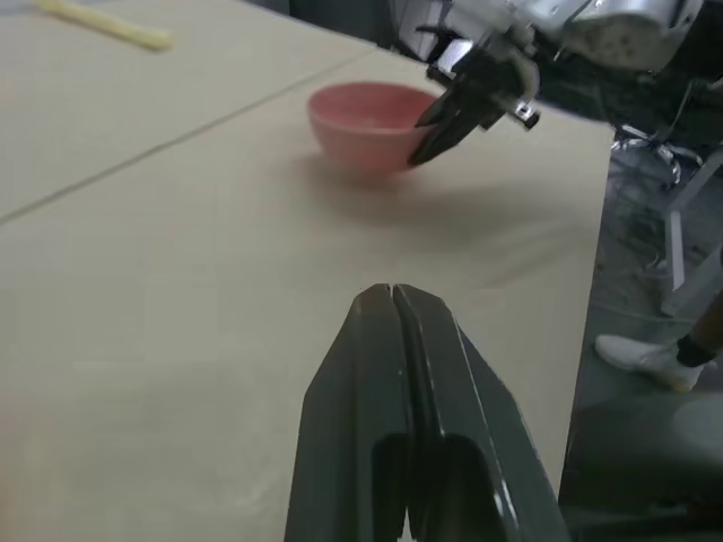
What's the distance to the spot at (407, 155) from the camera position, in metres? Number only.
0.357

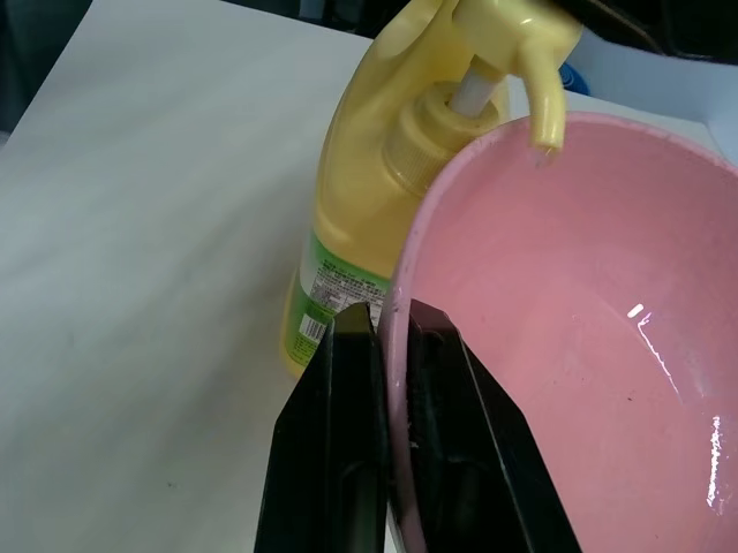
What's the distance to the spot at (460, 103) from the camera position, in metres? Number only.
0.115

